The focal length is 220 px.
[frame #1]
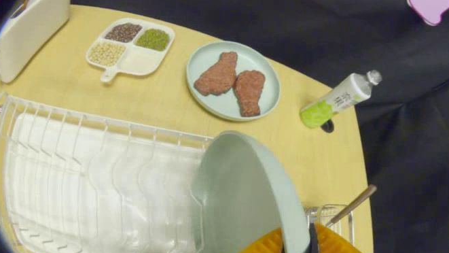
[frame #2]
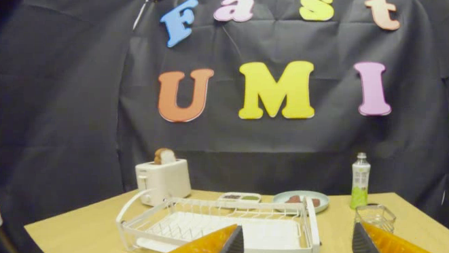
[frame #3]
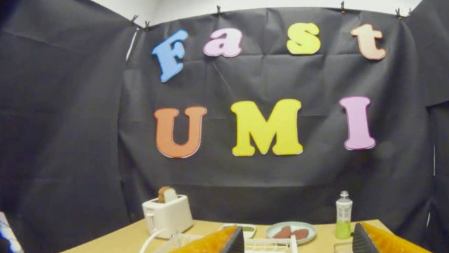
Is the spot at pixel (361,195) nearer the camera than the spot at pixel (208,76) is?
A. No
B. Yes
B
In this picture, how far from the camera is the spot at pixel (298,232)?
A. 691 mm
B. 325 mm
A
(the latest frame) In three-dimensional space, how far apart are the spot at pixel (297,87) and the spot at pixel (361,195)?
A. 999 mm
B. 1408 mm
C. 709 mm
C
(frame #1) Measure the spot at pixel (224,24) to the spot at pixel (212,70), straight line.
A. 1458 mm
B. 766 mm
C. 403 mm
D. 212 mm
D
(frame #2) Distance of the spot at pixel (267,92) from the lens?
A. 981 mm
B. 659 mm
A
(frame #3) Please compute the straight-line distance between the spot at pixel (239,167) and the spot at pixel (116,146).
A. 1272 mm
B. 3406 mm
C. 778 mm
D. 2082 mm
C
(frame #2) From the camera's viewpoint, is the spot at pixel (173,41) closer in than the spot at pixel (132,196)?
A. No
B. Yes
A
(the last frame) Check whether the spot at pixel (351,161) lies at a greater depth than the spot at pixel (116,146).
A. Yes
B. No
B
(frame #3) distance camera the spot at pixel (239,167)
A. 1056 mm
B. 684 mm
A
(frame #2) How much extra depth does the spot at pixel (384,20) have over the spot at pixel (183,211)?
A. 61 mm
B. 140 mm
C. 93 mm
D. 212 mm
D
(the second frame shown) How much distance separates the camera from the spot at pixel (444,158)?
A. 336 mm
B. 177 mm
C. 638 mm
C
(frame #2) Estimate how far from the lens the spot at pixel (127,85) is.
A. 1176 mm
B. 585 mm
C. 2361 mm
A
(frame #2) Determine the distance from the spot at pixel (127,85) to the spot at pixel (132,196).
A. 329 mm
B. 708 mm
B
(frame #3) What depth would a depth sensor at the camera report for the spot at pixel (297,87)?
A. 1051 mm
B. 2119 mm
A
